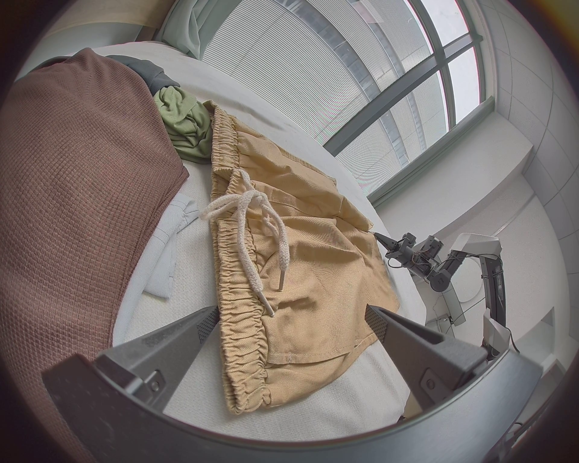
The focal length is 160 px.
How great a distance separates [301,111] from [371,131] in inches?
25.52

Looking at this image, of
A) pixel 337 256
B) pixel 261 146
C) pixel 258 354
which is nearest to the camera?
pixel 258 354

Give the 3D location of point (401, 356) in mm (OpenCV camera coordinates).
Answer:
(54, 60, 52)

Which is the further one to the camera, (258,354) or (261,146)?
(261,146)

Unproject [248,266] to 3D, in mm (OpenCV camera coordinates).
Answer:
(-29, 24, 106)

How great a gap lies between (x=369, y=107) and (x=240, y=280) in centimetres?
153.6

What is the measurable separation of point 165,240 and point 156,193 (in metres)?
0.036

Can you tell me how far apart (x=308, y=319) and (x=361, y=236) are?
0.256 m

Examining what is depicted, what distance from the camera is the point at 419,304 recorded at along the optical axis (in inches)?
25.96

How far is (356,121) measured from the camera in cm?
105.8

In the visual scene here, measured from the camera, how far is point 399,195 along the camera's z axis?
5.442ft

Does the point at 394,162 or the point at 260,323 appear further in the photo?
the point at 394,162

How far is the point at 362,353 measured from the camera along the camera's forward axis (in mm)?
170

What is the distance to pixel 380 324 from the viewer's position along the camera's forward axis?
2.96 inches

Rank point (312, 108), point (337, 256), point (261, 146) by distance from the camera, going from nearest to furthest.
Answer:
point (261, 146), point (337, 256), point (312, 108)

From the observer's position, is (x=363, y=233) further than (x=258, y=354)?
Yes

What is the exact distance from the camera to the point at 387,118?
100.9 cm

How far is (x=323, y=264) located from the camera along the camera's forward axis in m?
0.196

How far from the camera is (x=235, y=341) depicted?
78mm

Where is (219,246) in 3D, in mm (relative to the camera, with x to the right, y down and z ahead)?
(-51, 10, 106)

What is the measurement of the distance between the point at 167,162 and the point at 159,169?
0.045 feet

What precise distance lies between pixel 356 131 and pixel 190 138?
4.483ft

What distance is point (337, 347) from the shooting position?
0.135 m
